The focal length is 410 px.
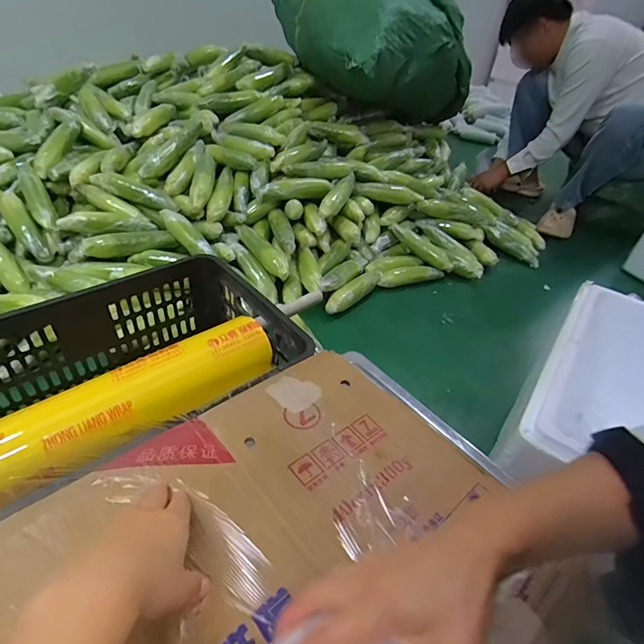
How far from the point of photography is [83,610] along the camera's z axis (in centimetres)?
20.8

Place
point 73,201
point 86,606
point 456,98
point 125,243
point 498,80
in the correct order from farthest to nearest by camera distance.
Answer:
1. point 498,80
2. point 456,98
3. point 73,201
4. point 125,243
5. point 86,606

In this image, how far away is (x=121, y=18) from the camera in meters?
1.58

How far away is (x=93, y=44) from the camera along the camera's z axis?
1.61 m

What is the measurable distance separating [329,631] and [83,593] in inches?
5.38

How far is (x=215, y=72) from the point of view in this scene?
127.7 centimetres

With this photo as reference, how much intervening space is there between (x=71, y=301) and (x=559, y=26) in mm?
1327

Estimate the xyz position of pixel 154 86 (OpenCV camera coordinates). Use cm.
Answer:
(-55.9, -78.8, 137.4)

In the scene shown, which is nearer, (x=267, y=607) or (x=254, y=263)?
(x=267, y=607)

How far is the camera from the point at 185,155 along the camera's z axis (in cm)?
116.1

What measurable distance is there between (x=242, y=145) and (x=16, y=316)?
80.5 cm

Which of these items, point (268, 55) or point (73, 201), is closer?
point (73, 201)

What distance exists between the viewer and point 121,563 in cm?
23.7

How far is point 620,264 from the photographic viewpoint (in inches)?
48.62

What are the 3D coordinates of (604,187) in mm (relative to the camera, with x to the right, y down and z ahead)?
(875, -417, 1276)

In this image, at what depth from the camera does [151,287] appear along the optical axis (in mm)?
713

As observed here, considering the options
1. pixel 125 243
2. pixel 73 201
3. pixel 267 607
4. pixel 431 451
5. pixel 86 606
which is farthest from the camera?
pixel 73 201

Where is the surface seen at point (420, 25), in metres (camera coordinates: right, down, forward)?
(0.265, -0.796, 1.105)

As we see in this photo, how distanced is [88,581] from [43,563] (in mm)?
163

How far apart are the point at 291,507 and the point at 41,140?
123.0cm

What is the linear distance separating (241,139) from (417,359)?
802 mm

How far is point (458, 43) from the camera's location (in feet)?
3.79

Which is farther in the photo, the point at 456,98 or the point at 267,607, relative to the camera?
the point at 456,98
